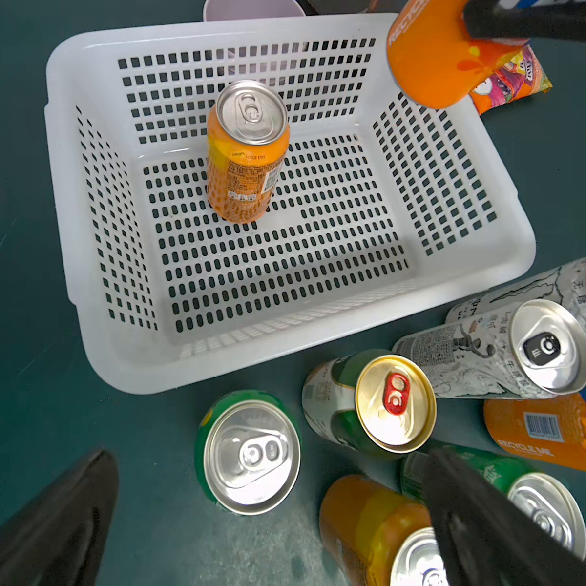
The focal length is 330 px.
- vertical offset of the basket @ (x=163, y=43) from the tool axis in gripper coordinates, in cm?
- 13.1 cm up
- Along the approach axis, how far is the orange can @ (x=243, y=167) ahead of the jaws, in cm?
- 19.7 cm
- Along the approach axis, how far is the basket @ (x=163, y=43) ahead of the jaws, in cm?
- 26.5 cm
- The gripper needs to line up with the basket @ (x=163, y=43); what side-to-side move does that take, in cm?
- 8.9 cm left
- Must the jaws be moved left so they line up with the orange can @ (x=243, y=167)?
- Yes
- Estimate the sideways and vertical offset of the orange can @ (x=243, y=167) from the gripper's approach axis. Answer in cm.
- 2.1 cm left / 4.9 cm up
